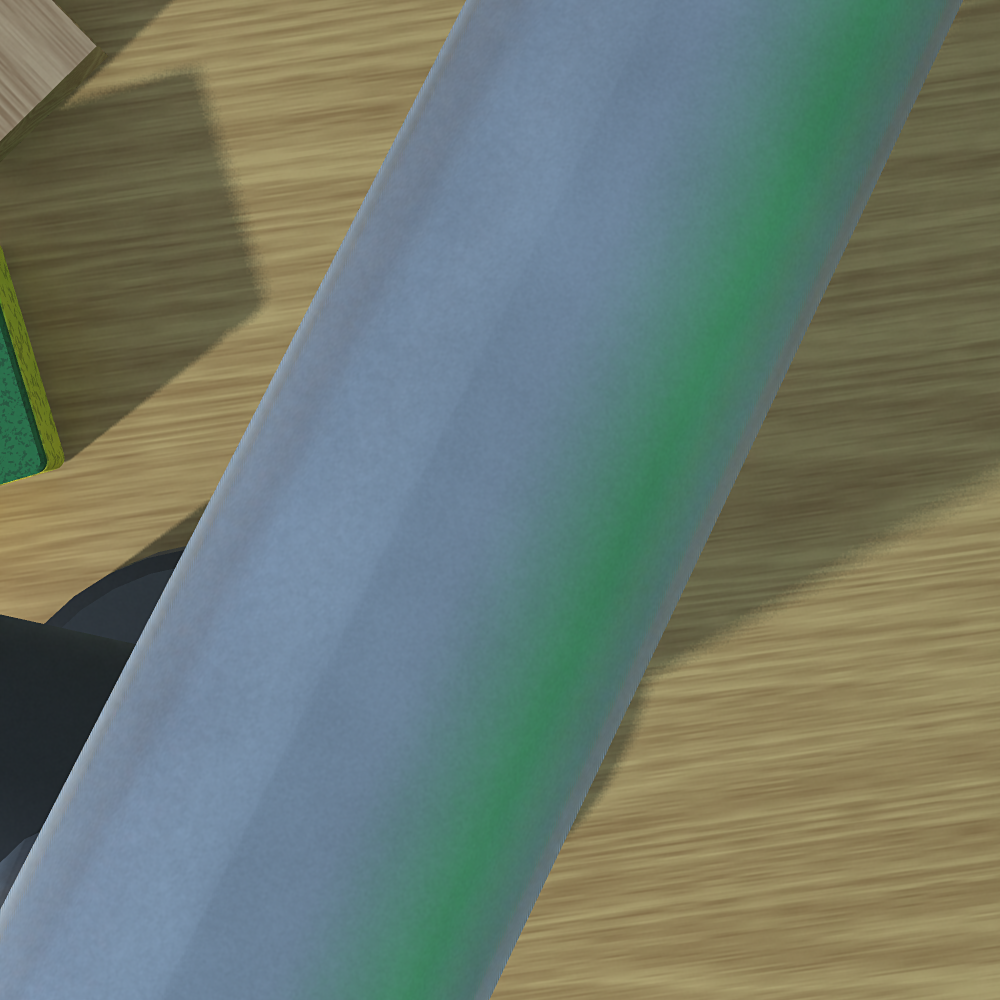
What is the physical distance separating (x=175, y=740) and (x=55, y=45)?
1.281ft

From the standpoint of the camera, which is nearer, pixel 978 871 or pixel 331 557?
pixel 331 557

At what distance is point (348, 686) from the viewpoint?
0.438 m

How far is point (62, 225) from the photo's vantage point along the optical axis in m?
0.821

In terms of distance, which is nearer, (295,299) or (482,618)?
(482,618)

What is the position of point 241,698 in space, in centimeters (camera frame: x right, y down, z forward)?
(-3.7, 2.9, 44.1)

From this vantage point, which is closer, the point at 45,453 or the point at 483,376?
the point at 483,376

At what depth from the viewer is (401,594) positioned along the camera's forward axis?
0.441 metres

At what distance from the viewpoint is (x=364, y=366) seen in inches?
17.88

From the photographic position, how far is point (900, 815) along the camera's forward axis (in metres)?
0.827

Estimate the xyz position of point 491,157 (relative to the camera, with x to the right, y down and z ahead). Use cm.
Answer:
(-0.1, -5.2, 46.0)

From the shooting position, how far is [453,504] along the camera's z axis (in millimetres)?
444

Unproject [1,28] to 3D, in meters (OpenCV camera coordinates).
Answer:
(-0.130, -0.123, 0.794)

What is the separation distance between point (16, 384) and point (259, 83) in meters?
0.108

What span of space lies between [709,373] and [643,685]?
0.372 meters

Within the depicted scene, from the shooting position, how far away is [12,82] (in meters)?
0.795

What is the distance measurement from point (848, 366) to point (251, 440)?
0.378 m

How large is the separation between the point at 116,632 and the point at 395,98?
0.531 feet

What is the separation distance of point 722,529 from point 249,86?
17.4cm

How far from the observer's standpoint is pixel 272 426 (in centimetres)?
46.3

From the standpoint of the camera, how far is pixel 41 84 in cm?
79.5
